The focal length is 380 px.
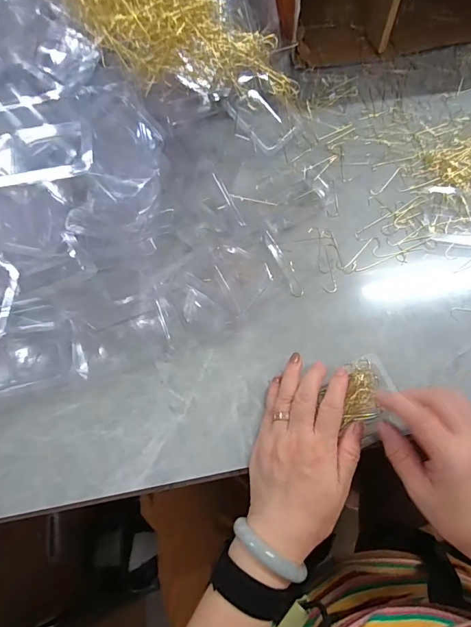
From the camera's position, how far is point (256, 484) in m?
0.323

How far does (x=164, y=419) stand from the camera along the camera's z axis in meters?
0.375

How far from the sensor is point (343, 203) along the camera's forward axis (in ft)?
1.514

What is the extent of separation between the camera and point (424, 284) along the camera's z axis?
15.93 inches

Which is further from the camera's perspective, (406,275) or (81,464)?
(406,275)

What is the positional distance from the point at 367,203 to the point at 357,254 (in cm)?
8.0

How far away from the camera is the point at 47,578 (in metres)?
0.868

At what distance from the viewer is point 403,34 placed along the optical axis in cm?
60.6

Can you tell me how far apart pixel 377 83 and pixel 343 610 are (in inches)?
26.54

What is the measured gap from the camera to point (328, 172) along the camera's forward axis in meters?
0.486

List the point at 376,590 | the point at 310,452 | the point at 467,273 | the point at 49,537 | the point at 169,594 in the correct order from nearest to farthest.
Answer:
1. the point at 310,452
2. the point at 376,590
3. the point at 467,273
4. the point at 169,594
5. the point at 49,537

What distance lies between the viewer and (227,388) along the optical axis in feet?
1.243

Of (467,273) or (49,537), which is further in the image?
(49,537)

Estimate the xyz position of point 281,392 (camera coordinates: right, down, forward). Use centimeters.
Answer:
(4.4, 7.3, 34.8)

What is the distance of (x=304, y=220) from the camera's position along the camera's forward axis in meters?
0.455

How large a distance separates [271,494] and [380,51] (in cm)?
65.5

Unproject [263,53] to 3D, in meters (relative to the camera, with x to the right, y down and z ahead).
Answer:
(0.035, -0.299, 0.439)

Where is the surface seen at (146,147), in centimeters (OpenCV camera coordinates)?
(-9.2, -17.6, 42.3)

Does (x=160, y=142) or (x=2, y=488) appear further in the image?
(x=160, y=142)

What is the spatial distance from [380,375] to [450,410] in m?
0.077

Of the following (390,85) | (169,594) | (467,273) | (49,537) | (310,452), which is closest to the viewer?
(310,452)

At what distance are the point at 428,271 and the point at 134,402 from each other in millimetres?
344

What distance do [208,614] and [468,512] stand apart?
0.682ft
